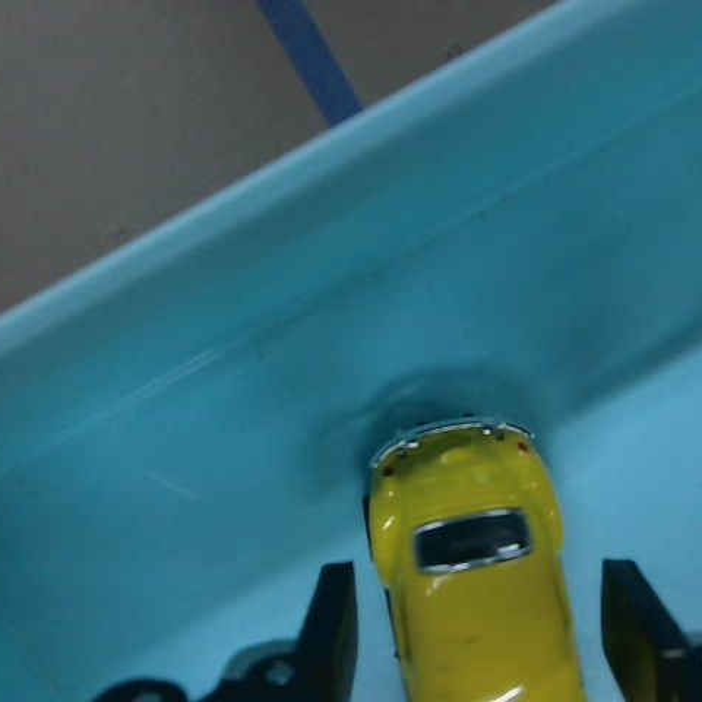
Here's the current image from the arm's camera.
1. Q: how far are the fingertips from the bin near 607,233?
Approx. 9.6 centimetres
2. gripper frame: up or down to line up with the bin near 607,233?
Up
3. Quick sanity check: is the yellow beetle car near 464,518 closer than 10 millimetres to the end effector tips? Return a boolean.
False
